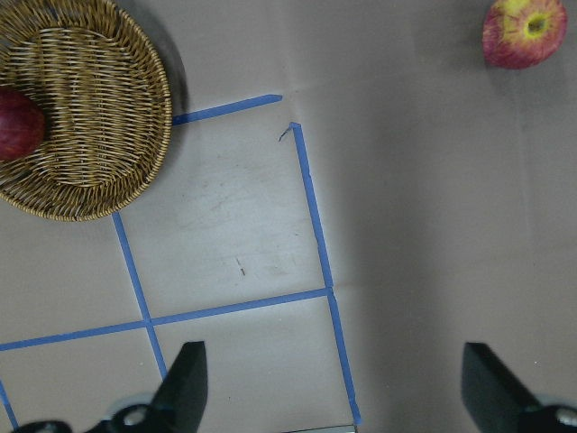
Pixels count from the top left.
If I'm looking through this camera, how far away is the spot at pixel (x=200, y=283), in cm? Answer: About 52.3 cm.
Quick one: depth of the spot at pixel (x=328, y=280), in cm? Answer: About 51.0 cm.
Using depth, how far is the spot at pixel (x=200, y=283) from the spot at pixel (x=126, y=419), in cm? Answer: About 43.2 cm.
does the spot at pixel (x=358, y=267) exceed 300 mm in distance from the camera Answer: Yes.
